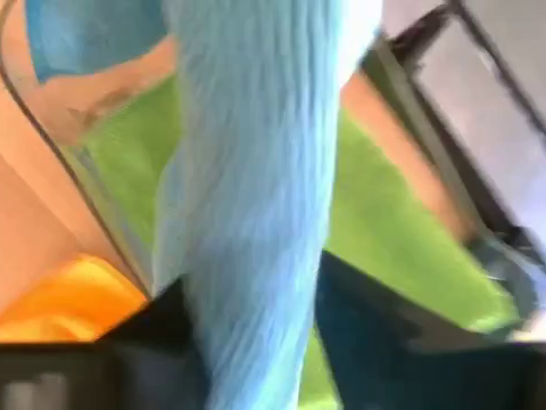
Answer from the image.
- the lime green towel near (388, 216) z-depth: 221 mm
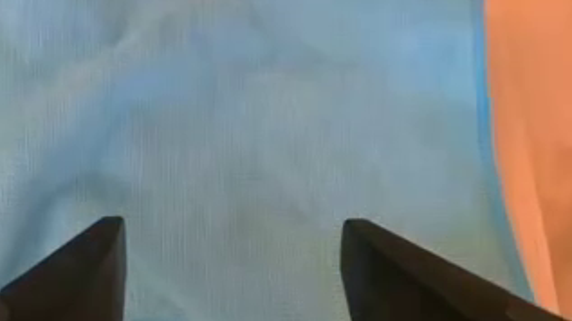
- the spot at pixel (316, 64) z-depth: 268 mm
